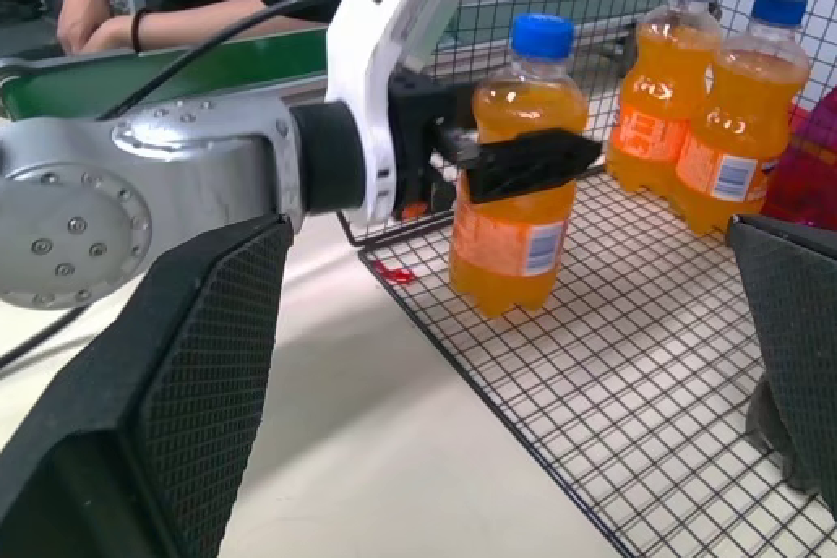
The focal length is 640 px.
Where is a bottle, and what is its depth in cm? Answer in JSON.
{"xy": [737, 140], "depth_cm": 39.7}
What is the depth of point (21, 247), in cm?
19.2
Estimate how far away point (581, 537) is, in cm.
25.7
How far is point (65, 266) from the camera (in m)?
0.203
